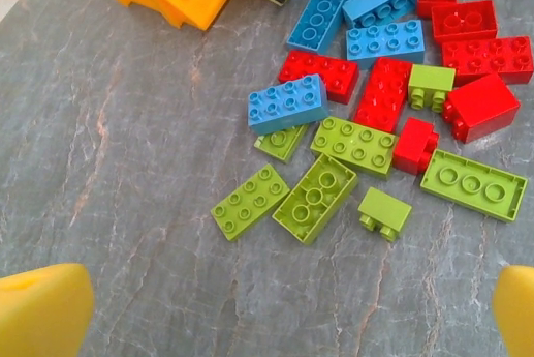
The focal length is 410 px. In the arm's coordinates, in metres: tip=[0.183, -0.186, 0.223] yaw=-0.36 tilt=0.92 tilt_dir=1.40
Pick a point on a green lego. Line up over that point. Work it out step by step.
Green lego: at (480, 187)
Where the gripper would land: (372, 312)
Error right in the picture ≈ 0.084 m
Error up in the picture ≈ 0.079 m
Picture right, in the arm's axes = (cos(yaw), sin(yaw)) = (cos(-0.36), sin(-0.36)) = (0.936, -0.352)
Picture up, in the arm's axes = (-sin(yaw), cos(yaw)) = (0.352, 0.936)
Move = error right · picture right + error up · picture up = 0.084 · (0.936, -0.352) + 0.079 · (0.352, 0.936) = (0.106, 0.044) m
Goal = tip + move = (0.183, -0.186) + (0.106, 0.044) = (0.289, -0.142) m
Length of the move = √(0.106² + 0.044²) = 0.115 m
Lined up before moving (within 0.02 m)? 0.115 ≥ 0.02, so no
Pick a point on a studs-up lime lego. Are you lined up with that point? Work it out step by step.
Studs-up lime lego: at (264, 190)
Where the gripper would land: (372, 312)
Error right in the picture ≈ -0.077 m
Error up in the picture ≈ 0.092 m
Picture right, in the arm's axes = (cos(yaw), sin(yaw)) = (cos(-0.36), sin(-0.36)) = (0.936, -0.352)
Picture up, in the arm's axes = (-sin(yaw), cos(yaw)) = (0.352, 0.936)
Move = error right · picture right + error up · picture up = -0.077 · (0.936, -0.352) + 0.092 · (0.352, 0.936) = (-0.040, 0.113) m
Goal = tip + move = (0.183, -0.186) + (-0.040, 0.113) = (0.143, -0.073) m
Length of the move = √((-0.040)² + 0.113²) = 0.120 m
Lined up (within 0.02 m)? 0.120 ≥ 0.02, so no
